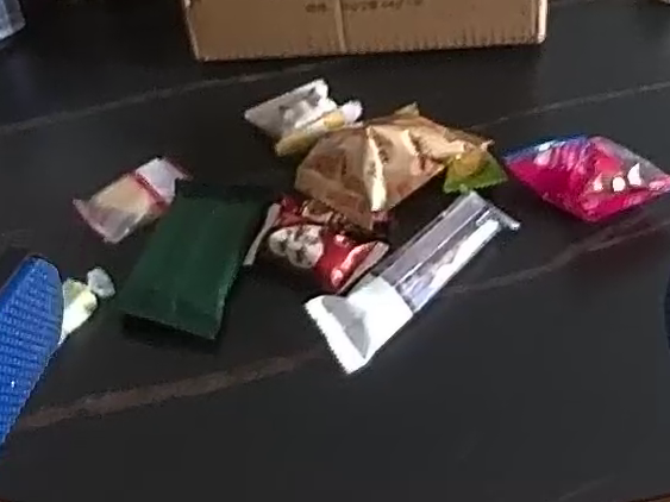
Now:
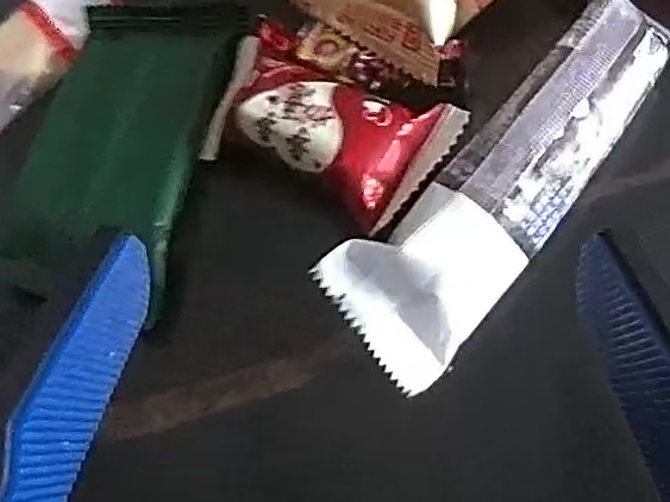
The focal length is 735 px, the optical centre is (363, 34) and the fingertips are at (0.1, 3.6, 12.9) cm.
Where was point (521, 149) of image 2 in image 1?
[411, 261]
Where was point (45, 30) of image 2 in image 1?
[147, 189]
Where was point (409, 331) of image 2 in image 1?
[349, 341]
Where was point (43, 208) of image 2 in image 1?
[151, 282]
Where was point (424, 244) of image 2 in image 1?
[359, 298]
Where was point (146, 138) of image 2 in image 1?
[213, 251]
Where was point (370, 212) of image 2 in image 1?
[334, 287]
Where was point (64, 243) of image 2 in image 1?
[163, 299]
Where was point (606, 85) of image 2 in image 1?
[460, 236]
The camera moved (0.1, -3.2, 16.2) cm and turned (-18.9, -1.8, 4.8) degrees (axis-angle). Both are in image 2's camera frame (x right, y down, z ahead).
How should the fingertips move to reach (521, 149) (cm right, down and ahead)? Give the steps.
In image 1: (411, 261)
Lens distortion: too large to triangulate
Depth by eye ≈ 14.9 cm
Right of the camera = (x - centre x) * depth / focal length = (521 - 363) * 14.9 / 735 = 3.2 cm
Down from the camera = (y - centre y) * depth / focal length = (149 - 34) * 14.9 / 735 = 2.3 cm
From the fingertips = (right, down, depth) - fingertips = (3.2, 2.3, 14.9) - (0.1, 3.6, 12.9) = (3.1, -1.3, 2.0) cm
Would closing now pinch that exact spot? no
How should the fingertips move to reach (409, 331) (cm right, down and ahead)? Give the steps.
In image 1: (349, 341)
Lens distortion: too large to triangulate
Depth by eye ≈ 13.6 cm
Right of the camera ≈ 0.9 cm
Down from the camera ≈ 5.8 cm
From the fingertips = (right, down, depth) - fingertips = (0.9, 5.8, 13.6) - (0.1, 3.6, 12.9) = (0.8, 2.2, 0.7) cm
Would closing now pinch that exact spot? no
